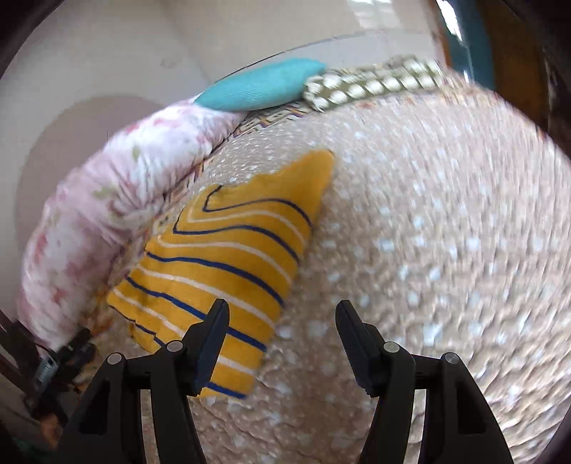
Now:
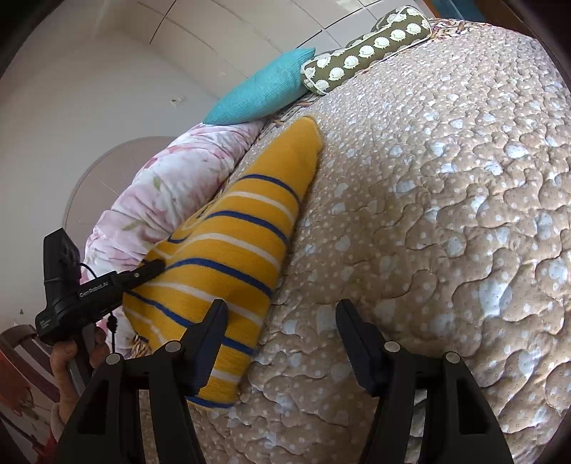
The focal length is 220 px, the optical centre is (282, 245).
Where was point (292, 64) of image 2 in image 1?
[299, 72]
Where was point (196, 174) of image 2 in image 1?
[174, 153]
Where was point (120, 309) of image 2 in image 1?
[76, 279]
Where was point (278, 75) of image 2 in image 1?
[281, 78]
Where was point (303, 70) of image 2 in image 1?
[308, 83]
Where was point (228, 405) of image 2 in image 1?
[233, 393]
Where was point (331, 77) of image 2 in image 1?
[332, 99]
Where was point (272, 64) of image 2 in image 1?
[280, 66]
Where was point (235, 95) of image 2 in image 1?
[233, 83]
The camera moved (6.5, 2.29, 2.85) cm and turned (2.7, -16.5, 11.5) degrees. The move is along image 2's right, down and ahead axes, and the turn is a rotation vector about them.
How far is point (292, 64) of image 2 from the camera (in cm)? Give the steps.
Match in image 1: (299, 72)
Lens distortion: too large to triangulate
Depth by eye ≈ 47.3 cm
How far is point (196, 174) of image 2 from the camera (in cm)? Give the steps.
Match in image 1: (174, 153)
Lens distortion: too large to triangulate
Depth by eye ≈ 55.8 cm
